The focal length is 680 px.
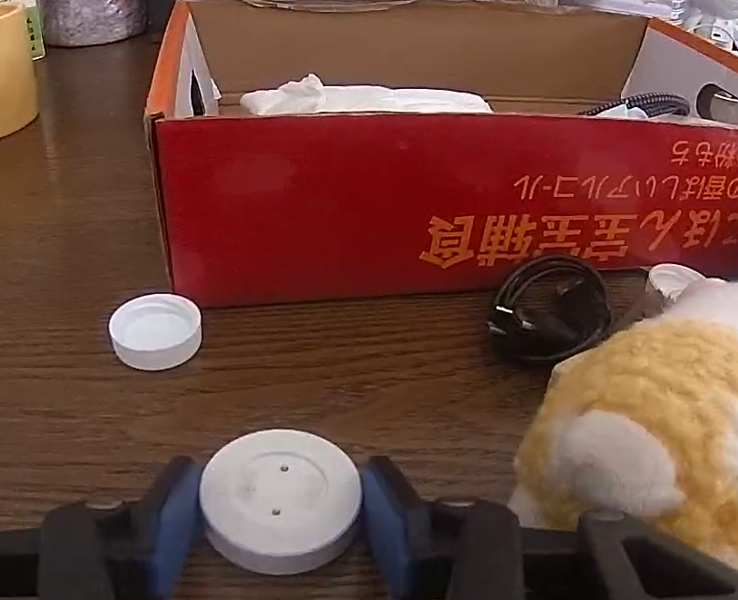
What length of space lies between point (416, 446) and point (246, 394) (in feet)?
0.174

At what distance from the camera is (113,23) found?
1.827 ft

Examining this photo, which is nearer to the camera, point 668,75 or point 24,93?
point 24,93

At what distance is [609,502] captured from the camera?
0.363ft

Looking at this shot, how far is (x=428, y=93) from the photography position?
302 millimetres

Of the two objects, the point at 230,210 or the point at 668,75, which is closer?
the point at 230,210

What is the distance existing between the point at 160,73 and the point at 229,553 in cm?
16.6

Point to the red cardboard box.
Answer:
(469, 210)

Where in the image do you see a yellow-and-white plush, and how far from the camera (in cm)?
(705, 437), 10.6 cm

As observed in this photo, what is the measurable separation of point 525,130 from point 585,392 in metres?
0.114

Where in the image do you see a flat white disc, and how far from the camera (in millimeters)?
(280, 500), 147 millimeters

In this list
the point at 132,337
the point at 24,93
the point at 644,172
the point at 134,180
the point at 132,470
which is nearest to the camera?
the point at 132,470

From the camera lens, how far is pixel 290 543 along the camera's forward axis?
14.0 cm

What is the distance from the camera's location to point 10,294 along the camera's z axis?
234 mm

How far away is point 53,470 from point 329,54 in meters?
0.316

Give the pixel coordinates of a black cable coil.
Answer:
(546, 323)

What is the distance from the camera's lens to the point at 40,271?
247mm

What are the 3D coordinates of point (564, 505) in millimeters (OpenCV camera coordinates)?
(37, 37, 118)

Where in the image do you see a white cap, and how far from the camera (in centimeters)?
(156, 332), 20.9 centimeters

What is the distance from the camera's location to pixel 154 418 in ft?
0.618

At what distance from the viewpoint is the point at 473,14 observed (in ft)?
1.336

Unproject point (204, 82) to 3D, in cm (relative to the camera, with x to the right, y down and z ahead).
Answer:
(-8.7, -11.9, 34.7)
